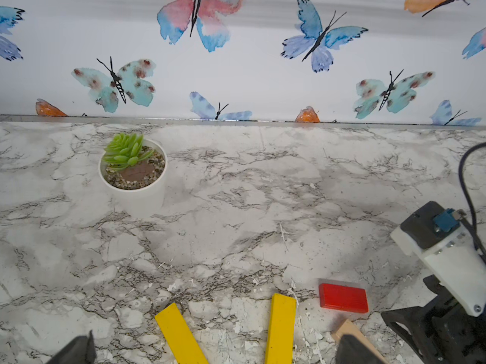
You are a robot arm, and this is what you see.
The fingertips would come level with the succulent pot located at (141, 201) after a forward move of two hundred fifty-nine millimetres.
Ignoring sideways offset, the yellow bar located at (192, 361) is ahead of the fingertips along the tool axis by one hundred twenty-six millimetres.
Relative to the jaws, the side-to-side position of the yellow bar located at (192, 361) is twenty millimetres to the left.
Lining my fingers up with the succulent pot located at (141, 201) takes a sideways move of ninety-six millimetres to the left.
